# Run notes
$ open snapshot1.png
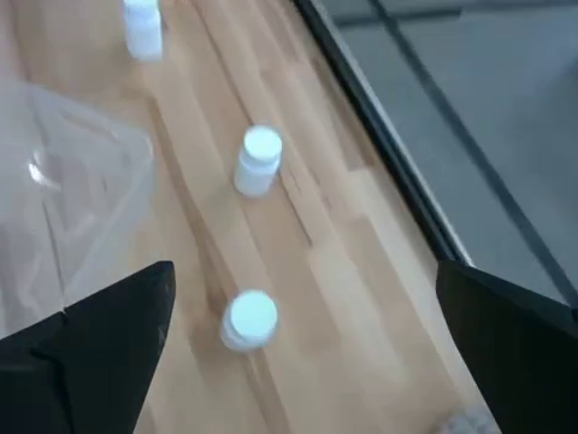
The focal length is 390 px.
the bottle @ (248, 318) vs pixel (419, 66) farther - pixel (419, 66)
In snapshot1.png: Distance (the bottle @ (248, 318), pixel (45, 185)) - 0.242 m
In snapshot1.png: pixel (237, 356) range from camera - 0.346 m
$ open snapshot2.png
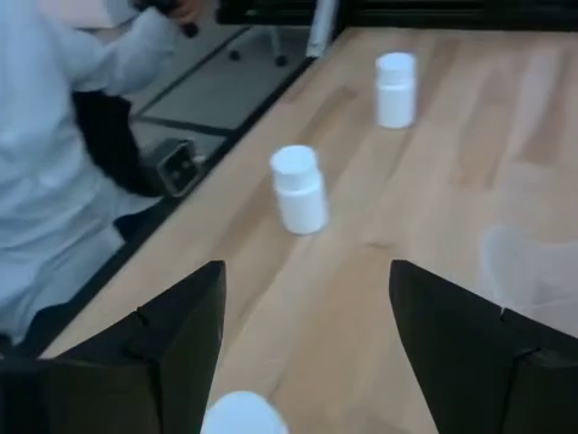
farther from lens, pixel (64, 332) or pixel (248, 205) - pixel (248, 205)
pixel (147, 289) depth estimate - 0.340 m
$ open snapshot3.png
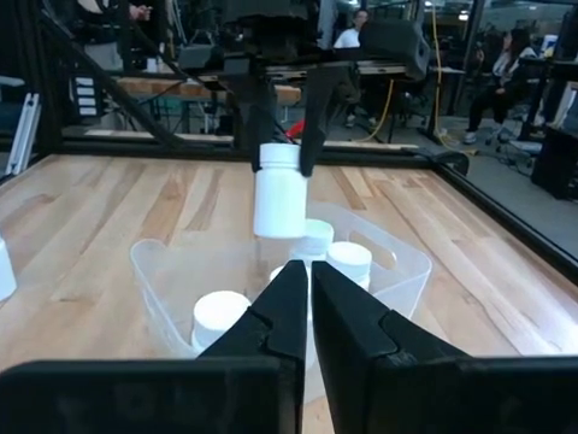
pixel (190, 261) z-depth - 0.426 m
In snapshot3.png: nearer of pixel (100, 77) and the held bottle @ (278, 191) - the held bottle @ (278, 191)
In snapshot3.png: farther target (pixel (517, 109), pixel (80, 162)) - pixel (517, 109)
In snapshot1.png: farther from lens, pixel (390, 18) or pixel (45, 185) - pixel (390, 18)
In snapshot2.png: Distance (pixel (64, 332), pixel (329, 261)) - 0.230 m
